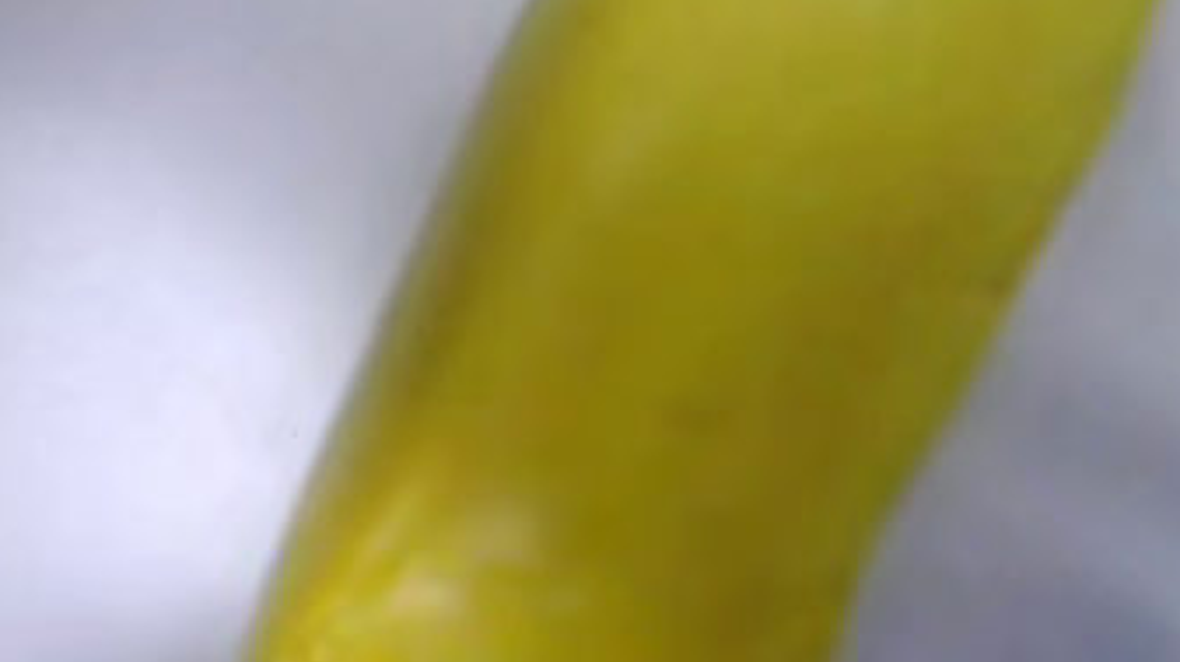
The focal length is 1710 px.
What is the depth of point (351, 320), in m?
0.124
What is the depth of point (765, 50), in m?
0.100
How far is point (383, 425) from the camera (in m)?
0.106
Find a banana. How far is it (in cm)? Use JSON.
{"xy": [691, 355], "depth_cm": 10.2}
